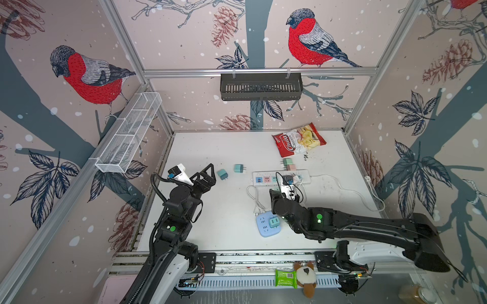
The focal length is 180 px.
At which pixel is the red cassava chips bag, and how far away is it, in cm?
(300, 139), 110.5 cm
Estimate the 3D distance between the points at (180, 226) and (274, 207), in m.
0.288
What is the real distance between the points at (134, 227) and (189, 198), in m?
0.565
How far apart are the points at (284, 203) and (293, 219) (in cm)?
5.1
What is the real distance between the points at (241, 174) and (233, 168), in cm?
5.9
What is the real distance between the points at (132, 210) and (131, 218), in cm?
3.7
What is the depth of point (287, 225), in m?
0.550
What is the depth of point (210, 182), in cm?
66.2
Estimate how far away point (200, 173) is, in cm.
64.9
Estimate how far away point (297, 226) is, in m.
0.530
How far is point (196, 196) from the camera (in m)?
0.633
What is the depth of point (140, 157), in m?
0.964
